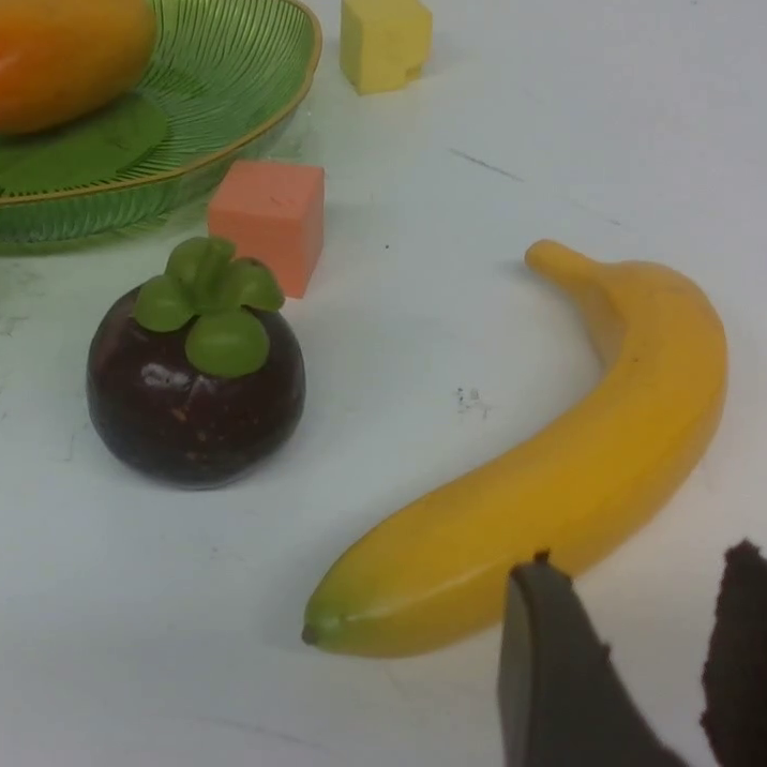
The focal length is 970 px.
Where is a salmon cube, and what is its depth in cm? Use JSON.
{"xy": [269, 224], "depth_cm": 34.0}
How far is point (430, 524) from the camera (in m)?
0.239
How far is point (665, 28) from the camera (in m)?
0.518
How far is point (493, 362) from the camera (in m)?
0.329
